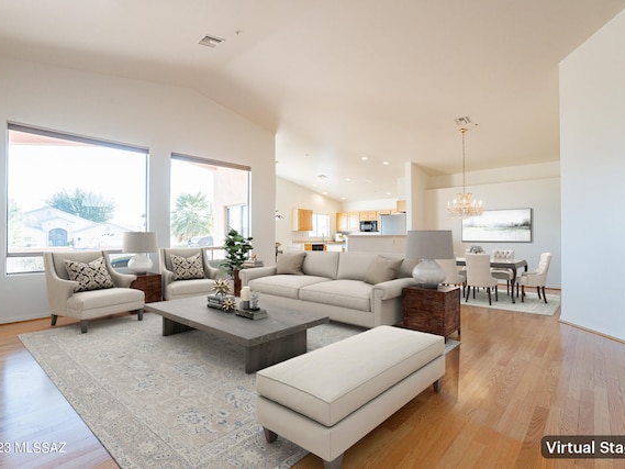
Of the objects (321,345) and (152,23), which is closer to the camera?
(321,345)

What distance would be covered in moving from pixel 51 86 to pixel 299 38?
3.55 meters

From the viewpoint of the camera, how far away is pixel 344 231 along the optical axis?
44.7ft

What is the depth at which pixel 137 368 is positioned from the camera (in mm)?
2813

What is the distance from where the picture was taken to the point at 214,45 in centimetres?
464

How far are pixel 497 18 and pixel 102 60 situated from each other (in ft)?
16.8

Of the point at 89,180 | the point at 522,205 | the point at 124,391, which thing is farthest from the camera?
the point at 522,205

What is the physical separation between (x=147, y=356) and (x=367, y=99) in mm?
4774

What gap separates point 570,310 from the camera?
13.3 ft

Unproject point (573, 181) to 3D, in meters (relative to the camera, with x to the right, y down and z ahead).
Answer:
(3.26, -0.66, 4.05)

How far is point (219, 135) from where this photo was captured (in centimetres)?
672

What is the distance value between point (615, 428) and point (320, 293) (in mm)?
2750

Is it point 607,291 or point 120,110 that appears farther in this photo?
point 120,110

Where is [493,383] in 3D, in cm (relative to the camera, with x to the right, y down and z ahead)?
(136, 112, 245)

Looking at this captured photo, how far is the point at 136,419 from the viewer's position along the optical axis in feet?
6.69

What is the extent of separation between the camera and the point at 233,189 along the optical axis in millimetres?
7339

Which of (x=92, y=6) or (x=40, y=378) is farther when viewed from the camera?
(x=92, y=6)

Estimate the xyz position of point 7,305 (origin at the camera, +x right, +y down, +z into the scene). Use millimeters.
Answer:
(-3978, 932, 4457)

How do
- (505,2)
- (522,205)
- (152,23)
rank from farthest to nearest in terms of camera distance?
(522,205)
(152,23)
(505,2)

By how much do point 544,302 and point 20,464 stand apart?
6.40 metres

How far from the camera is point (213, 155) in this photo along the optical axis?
6.63m

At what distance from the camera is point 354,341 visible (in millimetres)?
2161

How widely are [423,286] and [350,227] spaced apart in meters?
9.79
